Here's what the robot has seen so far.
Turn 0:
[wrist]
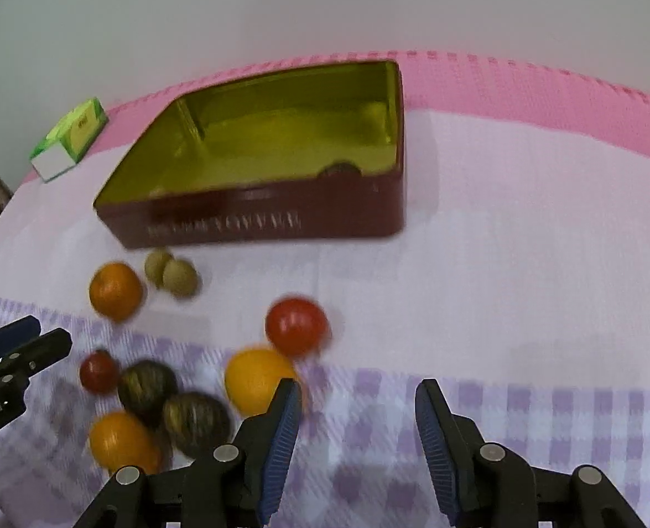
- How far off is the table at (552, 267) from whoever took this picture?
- 0.173 m
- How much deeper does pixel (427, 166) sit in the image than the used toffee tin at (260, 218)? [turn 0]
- 0.036 m
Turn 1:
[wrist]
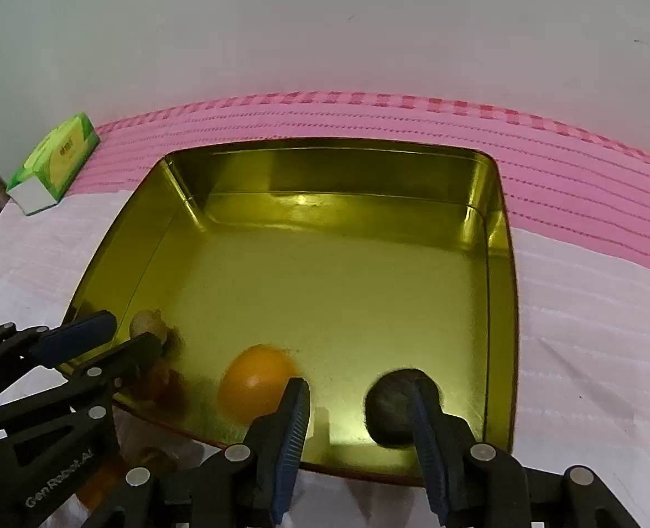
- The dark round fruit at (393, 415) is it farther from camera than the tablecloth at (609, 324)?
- Nope
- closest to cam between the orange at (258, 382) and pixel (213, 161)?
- The orange at (258, 382)
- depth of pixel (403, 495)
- 0.126 m
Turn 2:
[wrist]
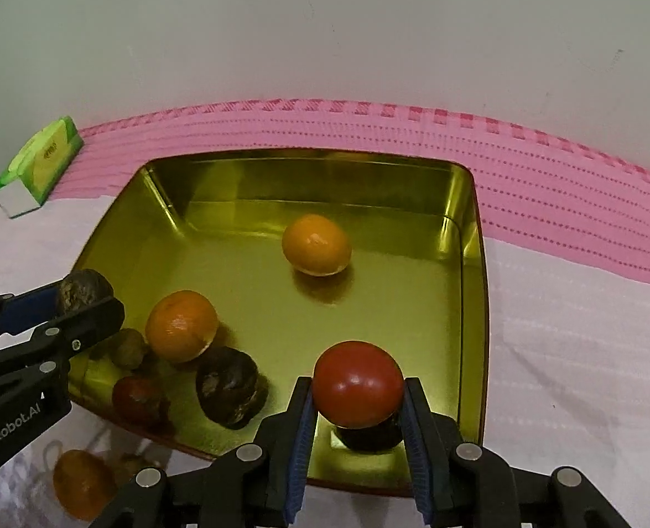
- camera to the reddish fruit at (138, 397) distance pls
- 0.150 m
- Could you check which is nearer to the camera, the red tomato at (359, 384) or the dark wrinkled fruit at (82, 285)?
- The red tomato
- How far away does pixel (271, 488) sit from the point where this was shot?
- 0.066 m
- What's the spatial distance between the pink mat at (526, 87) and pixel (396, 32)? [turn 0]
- 0.171 m
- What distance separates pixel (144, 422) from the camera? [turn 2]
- 0.150 m
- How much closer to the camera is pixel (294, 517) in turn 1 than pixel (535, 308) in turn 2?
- 0.046 m
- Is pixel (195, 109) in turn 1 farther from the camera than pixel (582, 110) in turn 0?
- Yep
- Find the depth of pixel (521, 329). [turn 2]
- 0.168 m
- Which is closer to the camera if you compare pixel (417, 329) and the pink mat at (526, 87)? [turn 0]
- Pixel (417, 329)
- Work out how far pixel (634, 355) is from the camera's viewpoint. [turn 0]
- 0.130 m
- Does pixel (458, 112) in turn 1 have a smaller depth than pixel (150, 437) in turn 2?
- Nope
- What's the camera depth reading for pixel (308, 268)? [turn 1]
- 0.207 m
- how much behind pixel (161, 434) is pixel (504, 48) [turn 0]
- 0.166 m
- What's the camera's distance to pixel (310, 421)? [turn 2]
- 0.100 m
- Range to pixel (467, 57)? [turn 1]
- 0.251 m
